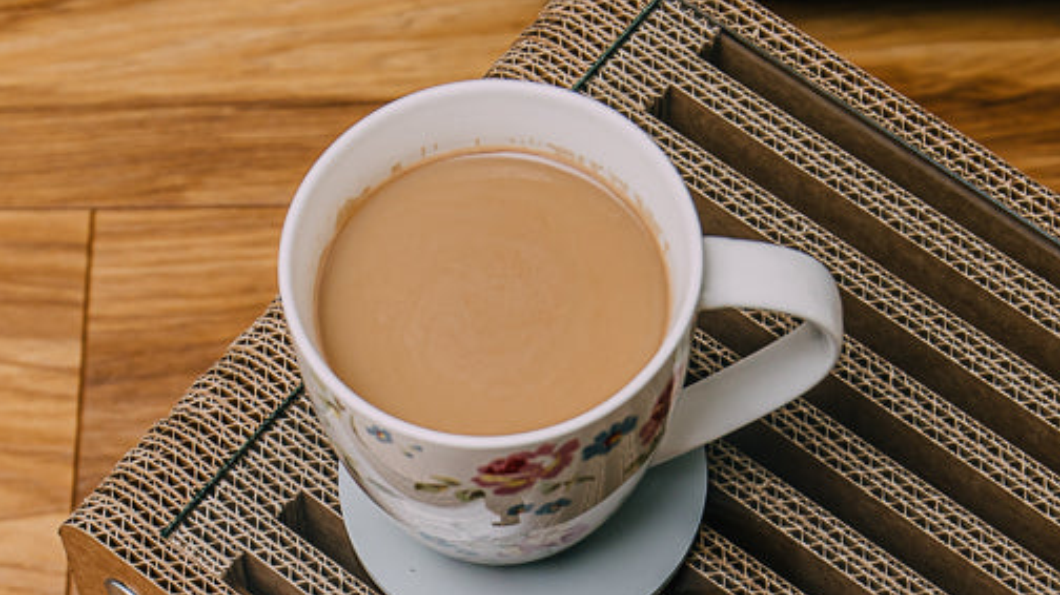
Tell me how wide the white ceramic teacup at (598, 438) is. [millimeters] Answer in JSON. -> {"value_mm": 111}
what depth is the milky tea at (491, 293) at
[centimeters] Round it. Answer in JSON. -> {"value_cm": 78}
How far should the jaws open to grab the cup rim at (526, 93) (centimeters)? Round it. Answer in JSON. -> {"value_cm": 10}
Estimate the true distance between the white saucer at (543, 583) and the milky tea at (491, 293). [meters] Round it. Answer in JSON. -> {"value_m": 0.08}
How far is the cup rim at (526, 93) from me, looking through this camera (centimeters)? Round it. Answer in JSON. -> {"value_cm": 78}
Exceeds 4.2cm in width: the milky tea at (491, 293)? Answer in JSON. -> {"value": true}
